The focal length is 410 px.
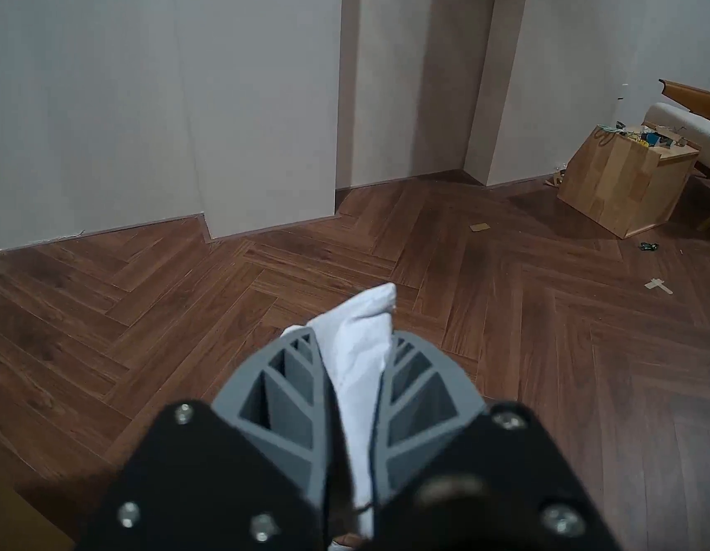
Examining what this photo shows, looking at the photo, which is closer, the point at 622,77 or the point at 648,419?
the point at 648,419

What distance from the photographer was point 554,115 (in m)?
1.82

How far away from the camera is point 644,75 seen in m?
2.28

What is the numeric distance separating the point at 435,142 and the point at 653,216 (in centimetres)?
102.5

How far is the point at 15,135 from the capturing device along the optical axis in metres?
1.12

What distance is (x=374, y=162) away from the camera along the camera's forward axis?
178.7cm

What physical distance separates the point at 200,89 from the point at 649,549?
1.60m

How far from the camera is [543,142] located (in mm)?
1905

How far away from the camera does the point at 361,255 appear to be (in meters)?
1.42

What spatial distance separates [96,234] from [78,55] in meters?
0.65

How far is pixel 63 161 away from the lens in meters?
1.25

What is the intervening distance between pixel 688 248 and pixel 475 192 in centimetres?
95.4

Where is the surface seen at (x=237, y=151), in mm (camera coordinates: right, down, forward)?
(-398, -407, 1299)

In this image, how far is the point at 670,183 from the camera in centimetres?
151.1

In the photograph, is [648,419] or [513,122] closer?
[648,419]

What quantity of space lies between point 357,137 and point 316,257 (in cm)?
60.8

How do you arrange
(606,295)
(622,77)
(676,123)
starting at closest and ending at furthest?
(606,295) < (676,123) < (622,77)

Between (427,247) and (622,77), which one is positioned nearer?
(427,247)

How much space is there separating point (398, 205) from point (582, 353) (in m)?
0.91

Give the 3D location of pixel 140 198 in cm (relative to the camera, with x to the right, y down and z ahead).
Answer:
(-80.5, -27.5, 144.5)

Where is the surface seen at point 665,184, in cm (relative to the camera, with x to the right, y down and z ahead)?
(129.6, -35.1, 150.1)

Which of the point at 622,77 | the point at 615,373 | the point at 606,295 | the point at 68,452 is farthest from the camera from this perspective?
the point at 622,77

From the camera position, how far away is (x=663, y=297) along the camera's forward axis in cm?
130.7
